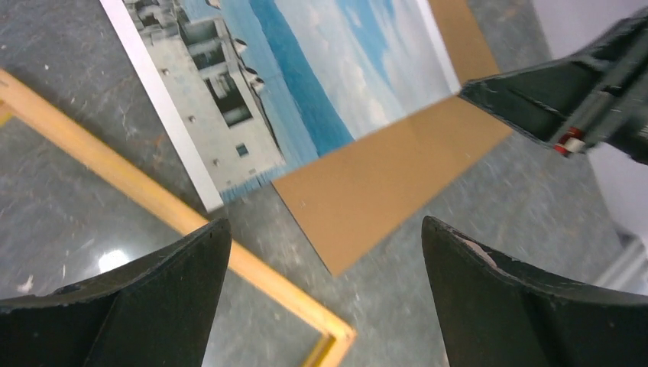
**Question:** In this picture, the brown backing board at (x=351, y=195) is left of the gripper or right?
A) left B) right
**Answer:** B) right

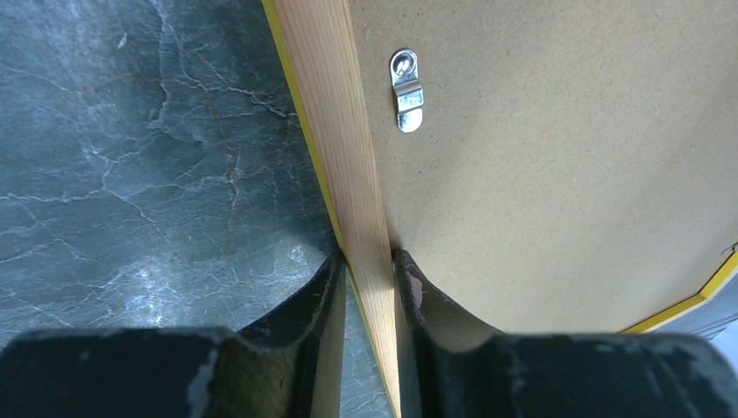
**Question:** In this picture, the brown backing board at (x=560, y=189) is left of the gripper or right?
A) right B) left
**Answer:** A) right

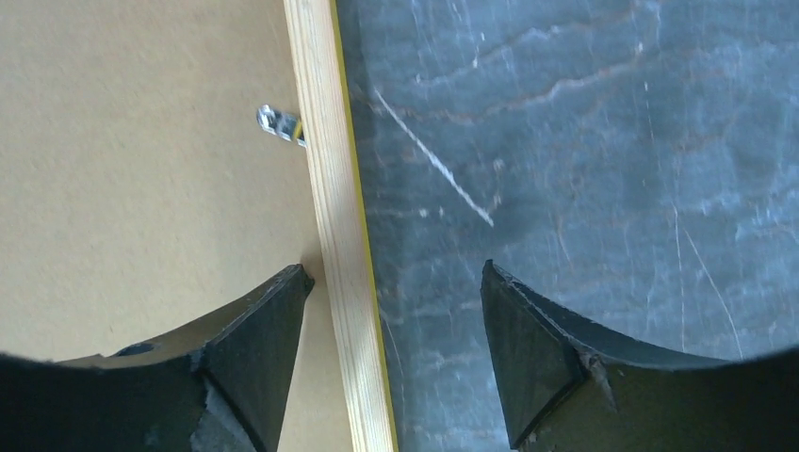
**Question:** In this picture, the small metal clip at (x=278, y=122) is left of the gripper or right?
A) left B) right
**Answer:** A) left

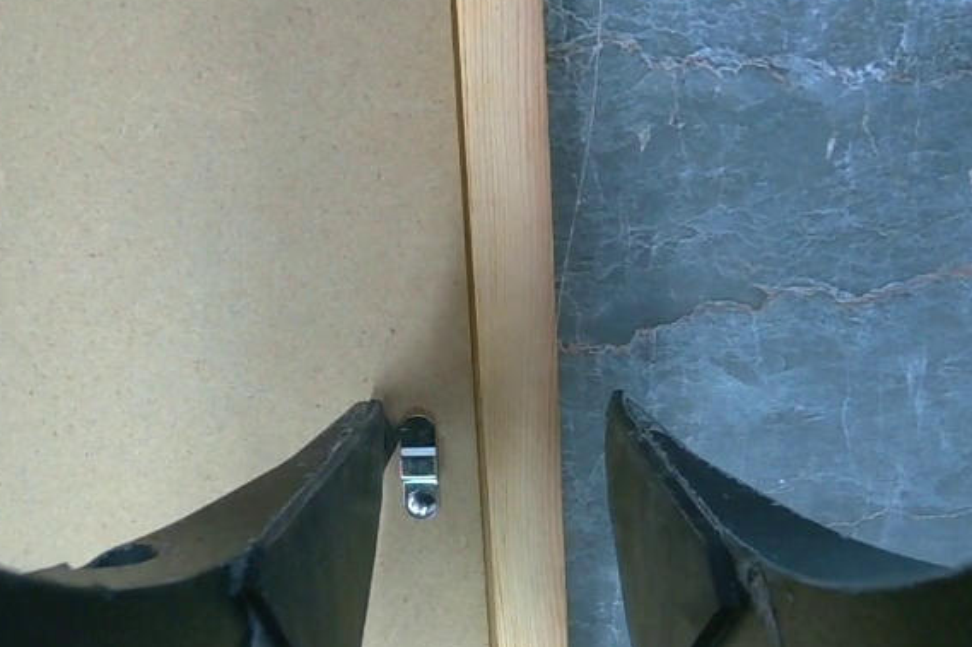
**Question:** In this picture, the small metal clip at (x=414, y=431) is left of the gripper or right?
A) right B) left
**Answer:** B) left

